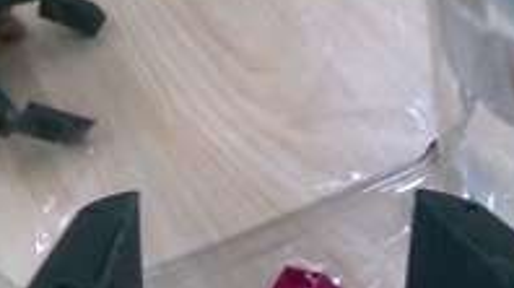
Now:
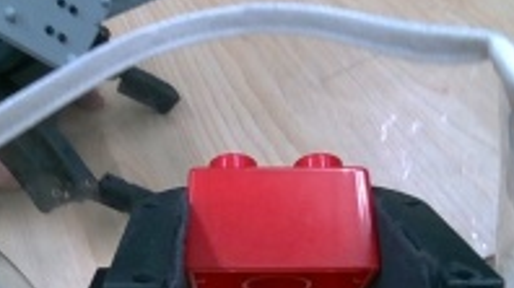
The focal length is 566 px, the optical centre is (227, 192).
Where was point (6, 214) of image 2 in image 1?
out of view
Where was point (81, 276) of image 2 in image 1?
[20, 217]
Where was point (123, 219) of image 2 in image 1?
[58, 150]
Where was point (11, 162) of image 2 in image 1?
out of view
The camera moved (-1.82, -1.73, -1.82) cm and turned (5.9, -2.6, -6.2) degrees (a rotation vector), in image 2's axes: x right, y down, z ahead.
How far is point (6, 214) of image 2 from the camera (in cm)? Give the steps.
Same point in image 1: out of view, so can't triangulate
Depth by eye ≈ 37.9 cm
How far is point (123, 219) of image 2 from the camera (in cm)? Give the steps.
Same point in image 1: (58, 150)
Lens distortion: small
Without the rotation = (58, 150) rotated by (-5.9, 2.6, 6.2) degrees = (88, 192)
Shift in x = 88 - 123 = -35 px
Pixels from centre = 88 - 227 = -139 px
Depth = (focal length * move right - pixels from centre * move ahead) / shift = (566 * (-1.82) - (-139) * (-1.82)) / (-35) = (-1030.12 - 252.98) / (-35) = -1283.1 / (-35) = 36.7 cm
